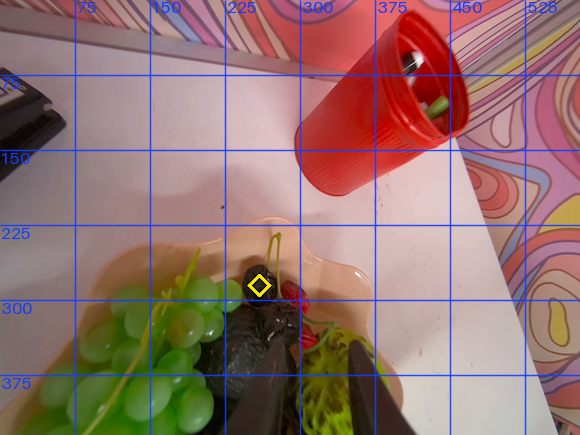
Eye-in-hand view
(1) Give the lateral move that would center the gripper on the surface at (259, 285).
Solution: Left 1.6 inches
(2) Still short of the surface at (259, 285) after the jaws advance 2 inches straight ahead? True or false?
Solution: True
